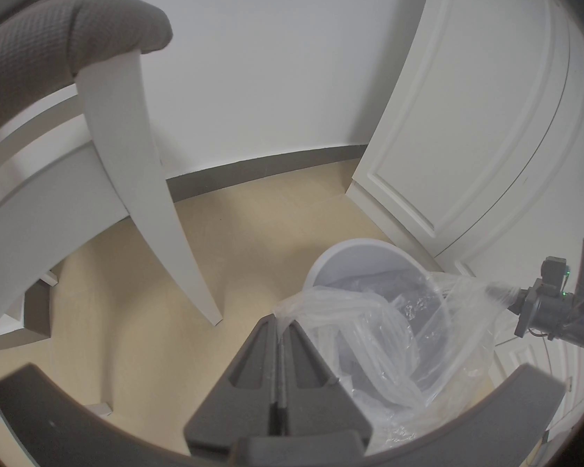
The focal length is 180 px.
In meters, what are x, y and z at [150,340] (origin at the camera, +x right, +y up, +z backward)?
(-0.291, -0.230, -0.276)

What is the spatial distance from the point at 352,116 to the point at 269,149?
1.426ft

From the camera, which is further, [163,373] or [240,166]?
[240,166]

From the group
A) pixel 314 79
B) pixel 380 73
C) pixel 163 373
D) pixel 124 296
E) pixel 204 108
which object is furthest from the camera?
pixel 380 73

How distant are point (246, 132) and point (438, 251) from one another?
69.7 cm

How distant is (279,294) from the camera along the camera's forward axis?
0.419 m

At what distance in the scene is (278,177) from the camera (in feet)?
2.297

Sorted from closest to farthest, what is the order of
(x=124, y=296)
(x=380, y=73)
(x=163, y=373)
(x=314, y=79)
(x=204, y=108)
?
(x=163, y=373)
(x=124, y=296)
(x=204, y=108)
(x=314, y=79)
(x=380, y=73)

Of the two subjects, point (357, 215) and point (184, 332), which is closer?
point (184, 332)

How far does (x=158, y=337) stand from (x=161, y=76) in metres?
0.562

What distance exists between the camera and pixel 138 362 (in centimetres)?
24.1

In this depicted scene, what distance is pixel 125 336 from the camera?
25.8cm

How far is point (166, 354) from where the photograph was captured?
27.3cm

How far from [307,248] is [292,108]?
1.485ft

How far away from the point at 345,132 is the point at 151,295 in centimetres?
93.9

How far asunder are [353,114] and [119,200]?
2.927 ft

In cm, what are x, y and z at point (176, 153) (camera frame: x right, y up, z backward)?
(-31.1, 21.8, -40.2)

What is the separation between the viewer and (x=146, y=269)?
362 mm

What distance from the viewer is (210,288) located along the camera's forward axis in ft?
1.264

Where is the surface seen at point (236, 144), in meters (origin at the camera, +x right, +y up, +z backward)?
(-0.169, 0.275, -0.502)

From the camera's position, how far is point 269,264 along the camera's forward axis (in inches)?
18.24

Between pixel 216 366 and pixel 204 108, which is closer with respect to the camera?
pixel 216 366

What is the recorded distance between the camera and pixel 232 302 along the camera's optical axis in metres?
0.380
